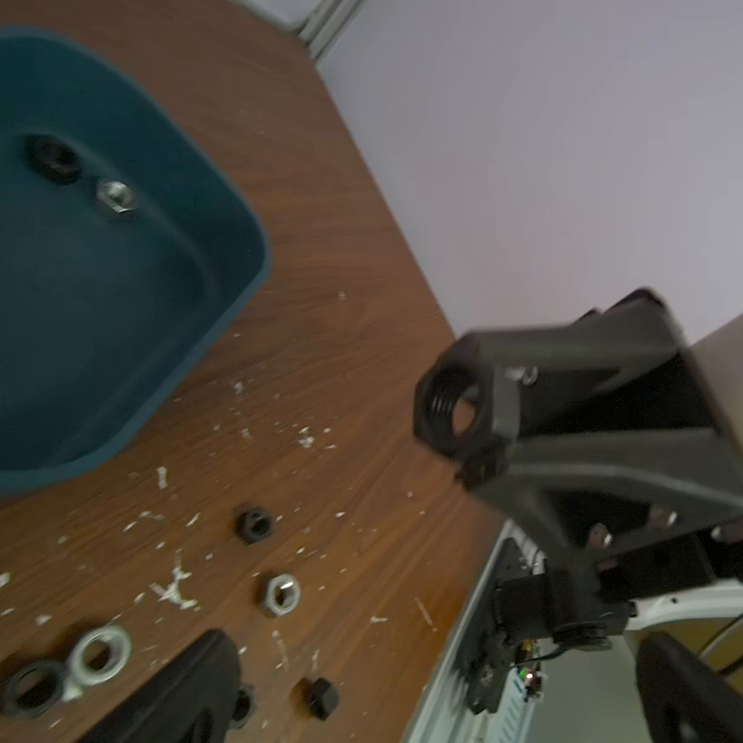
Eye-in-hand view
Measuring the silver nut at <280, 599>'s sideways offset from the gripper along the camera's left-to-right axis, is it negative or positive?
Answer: Negative.
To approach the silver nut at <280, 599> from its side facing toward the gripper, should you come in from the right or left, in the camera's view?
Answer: Right.
